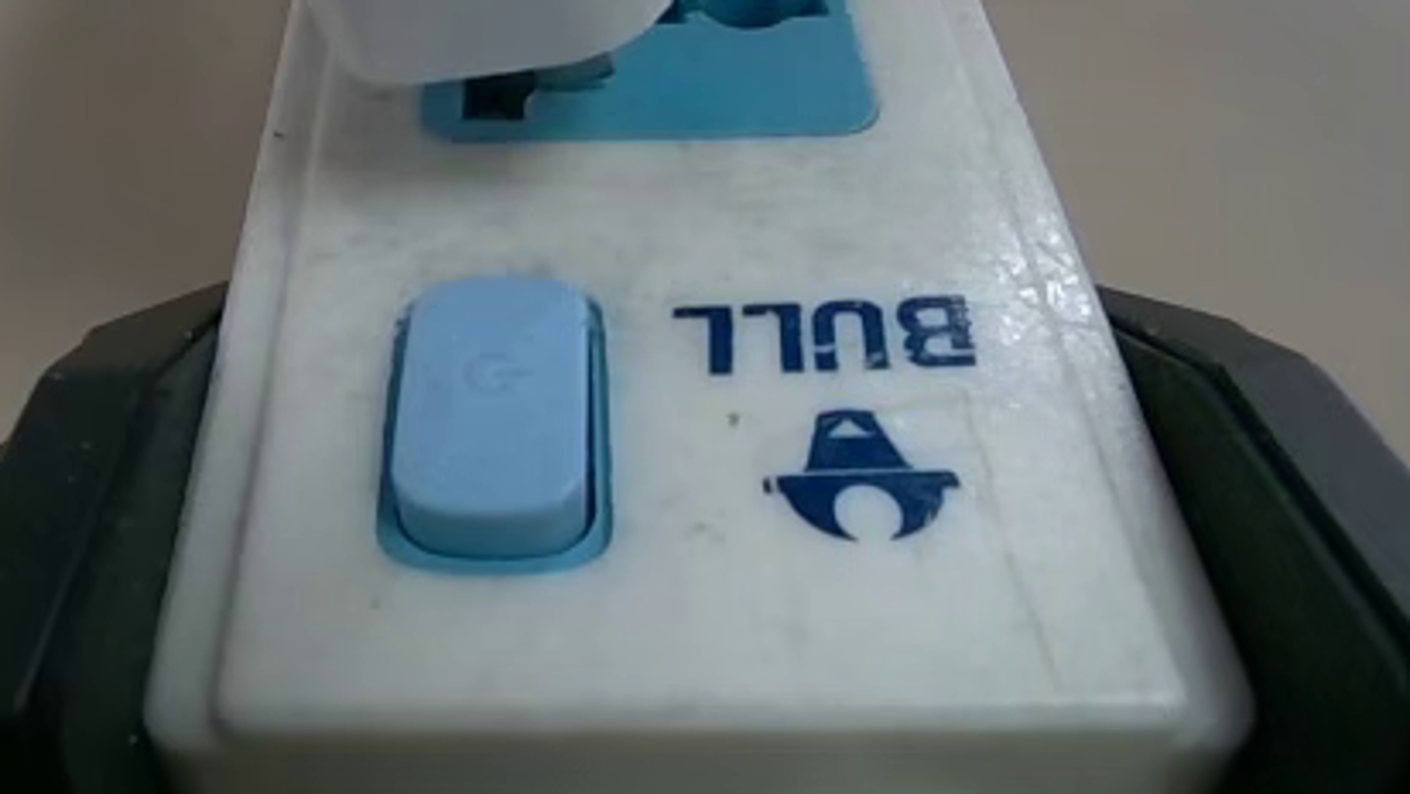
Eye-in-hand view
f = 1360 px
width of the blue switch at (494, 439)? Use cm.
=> The breadth of the blue switch at (494, 439) is about 1.1 centimetres.
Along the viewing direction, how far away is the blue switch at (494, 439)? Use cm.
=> The z-distance from the camera to the blue switch at (494, 439) is 7.3 centimetres.
